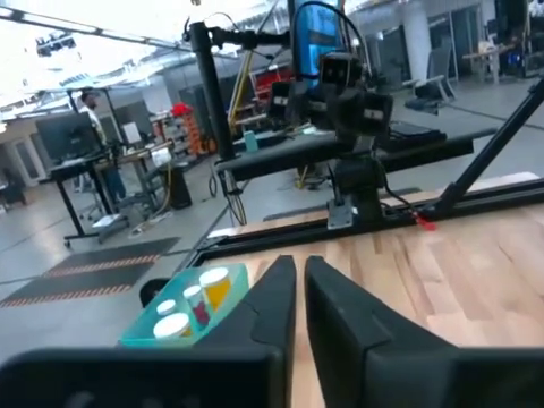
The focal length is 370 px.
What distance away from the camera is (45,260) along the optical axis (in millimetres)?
3980

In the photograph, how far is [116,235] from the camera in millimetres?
4232

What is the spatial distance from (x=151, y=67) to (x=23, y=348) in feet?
12.408

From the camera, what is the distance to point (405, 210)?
72.3 centimetres

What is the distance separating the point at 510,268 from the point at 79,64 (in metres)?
5.475

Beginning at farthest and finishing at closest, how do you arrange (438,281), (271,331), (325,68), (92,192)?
(92,192) > (325,68) > (438,281) > (271,331)

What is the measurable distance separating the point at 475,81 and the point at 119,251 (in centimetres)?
510.0

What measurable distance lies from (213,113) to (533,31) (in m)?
5.511

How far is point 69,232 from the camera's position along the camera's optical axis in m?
4.750

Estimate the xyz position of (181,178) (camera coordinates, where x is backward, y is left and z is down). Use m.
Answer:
(-4.592, 1.132, -0.318)

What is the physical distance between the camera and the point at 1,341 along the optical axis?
2.481m

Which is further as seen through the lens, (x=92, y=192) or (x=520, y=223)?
(x=92, y=192)

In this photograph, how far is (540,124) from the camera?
3740 mm

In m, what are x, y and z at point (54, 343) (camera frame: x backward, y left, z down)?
(-2.287, 1.384, 0.893)

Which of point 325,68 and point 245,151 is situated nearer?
point 325,68

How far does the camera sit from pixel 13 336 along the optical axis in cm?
253.0

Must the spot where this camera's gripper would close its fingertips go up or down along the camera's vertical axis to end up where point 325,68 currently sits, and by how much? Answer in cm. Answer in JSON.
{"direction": "up", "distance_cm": 22.9}

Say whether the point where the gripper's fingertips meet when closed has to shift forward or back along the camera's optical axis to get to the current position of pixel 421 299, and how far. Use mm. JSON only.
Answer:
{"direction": "forward", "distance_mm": 373}

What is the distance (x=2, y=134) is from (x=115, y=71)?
1771mm

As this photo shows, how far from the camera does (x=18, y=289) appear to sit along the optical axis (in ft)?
11.033

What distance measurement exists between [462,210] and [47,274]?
3908 mm

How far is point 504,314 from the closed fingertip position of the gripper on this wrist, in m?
0.416

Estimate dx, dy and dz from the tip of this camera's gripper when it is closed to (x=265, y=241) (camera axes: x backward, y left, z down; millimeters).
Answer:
(-663, 22, 60)

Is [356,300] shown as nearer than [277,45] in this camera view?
Yes

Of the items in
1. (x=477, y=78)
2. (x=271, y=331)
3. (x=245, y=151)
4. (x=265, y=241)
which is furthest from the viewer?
(x=477, y=78)

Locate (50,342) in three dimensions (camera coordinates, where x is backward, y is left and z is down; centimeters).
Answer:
(-231.9, 143.3, 89.8)

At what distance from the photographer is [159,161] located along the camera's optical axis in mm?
4529
